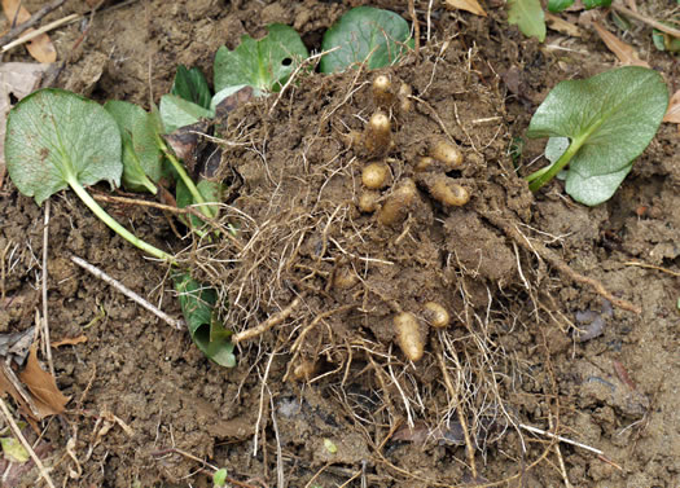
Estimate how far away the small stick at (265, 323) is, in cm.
62.4
